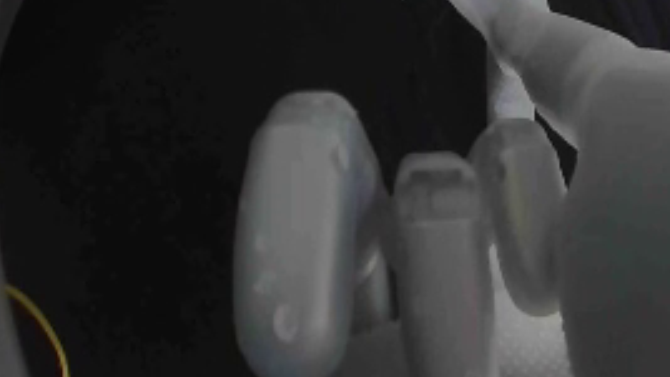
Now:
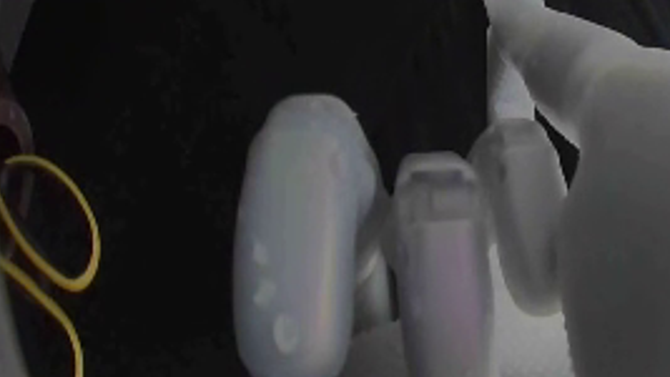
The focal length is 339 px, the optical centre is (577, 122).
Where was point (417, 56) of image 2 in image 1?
[392, 103]
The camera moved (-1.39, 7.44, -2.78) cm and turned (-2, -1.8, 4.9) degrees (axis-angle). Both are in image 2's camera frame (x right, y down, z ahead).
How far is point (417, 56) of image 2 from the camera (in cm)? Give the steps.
Match in image 1: (392, 103)
Lens distortion: too large to triangulate
Depth by eye ≈ 54.6 cm
